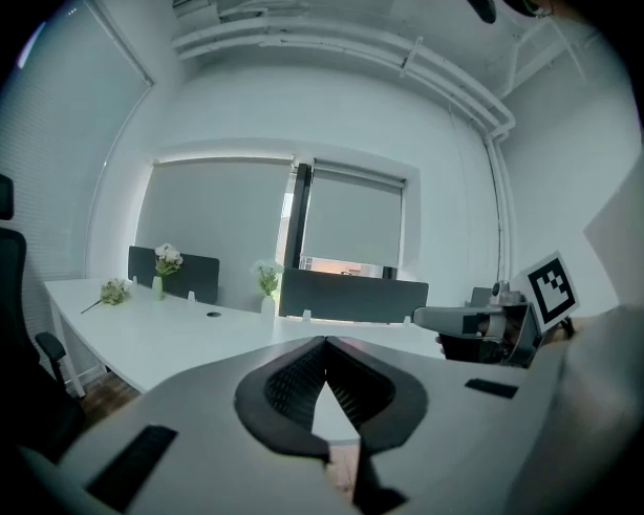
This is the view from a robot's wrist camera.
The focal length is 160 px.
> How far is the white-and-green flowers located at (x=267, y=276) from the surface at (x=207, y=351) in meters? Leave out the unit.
0.379
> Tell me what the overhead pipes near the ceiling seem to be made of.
Painted metal, by the look of it
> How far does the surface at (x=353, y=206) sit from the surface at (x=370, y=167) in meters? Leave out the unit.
0.307
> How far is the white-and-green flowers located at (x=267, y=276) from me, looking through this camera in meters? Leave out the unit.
0.665
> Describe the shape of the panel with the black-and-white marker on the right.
Flat and square
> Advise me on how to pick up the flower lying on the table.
Grip it gently by the stem so the petals aren't crushed.
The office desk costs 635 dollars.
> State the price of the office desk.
635 dollars
